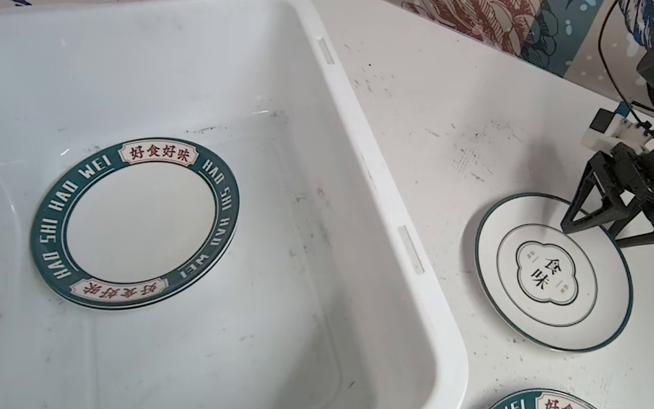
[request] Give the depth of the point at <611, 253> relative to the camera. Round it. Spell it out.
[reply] Seventeen inches.
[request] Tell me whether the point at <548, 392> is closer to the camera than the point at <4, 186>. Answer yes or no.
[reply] Yes.
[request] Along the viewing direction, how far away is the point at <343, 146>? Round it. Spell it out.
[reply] Fourteen inches.
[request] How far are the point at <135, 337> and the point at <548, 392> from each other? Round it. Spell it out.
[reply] Fifteen inches.
